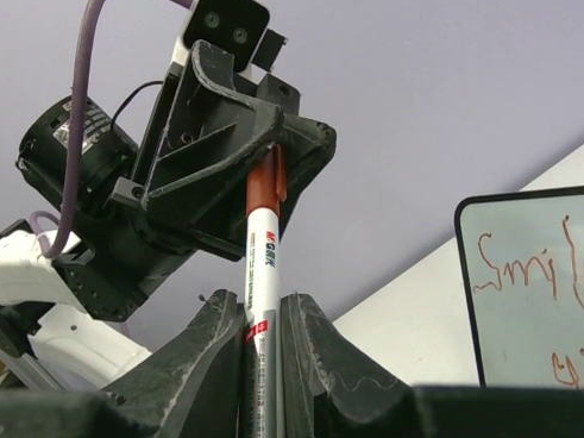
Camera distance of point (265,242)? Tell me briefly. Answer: Somewhere near 15.4 centimetres.
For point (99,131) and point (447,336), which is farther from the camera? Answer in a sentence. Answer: The more distant is point (447,336).
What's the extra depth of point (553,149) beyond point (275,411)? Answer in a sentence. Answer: Point (553,149) is 72.2 centimetres farther back.
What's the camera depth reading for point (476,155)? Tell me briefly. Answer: Depth: 80.5 centimetres.
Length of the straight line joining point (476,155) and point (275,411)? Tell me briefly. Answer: Around 77.0 centimetres.
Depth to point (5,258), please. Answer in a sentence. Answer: Point (5,258) sits about 45.8 centimetres away.
